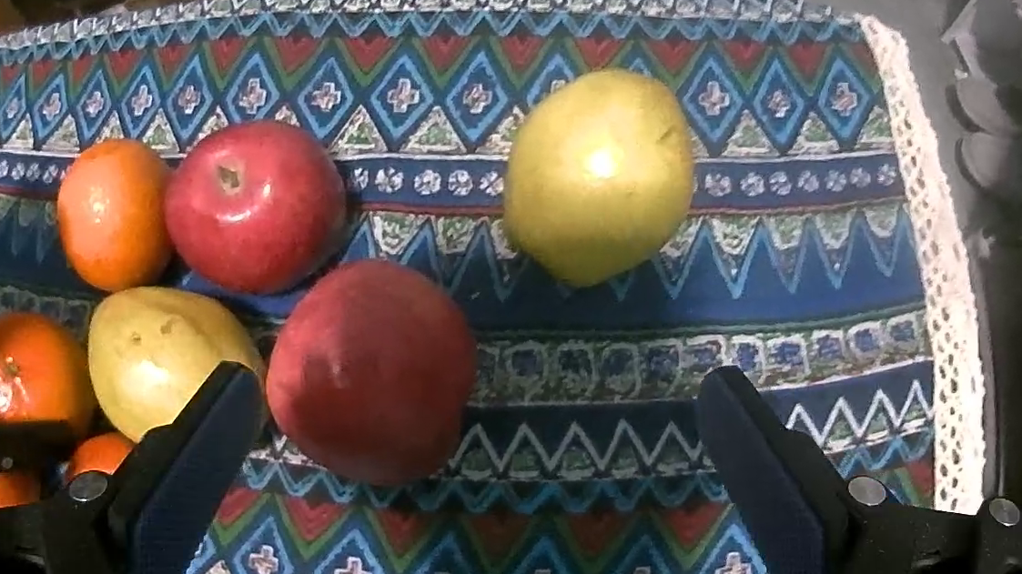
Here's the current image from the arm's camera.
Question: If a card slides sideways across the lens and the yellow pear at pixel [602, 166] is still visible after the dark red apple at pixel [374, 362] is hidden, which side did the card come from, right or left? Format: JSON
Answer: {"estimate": "left"}

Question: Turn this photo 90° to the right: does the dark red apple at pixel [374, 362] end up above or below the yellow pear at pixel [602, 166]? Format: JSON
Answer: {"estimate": "above"}

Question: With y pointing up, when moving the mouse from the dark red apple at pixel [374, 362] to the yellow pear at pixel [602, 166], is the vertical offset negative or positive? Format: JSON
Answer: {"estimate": "positive"}

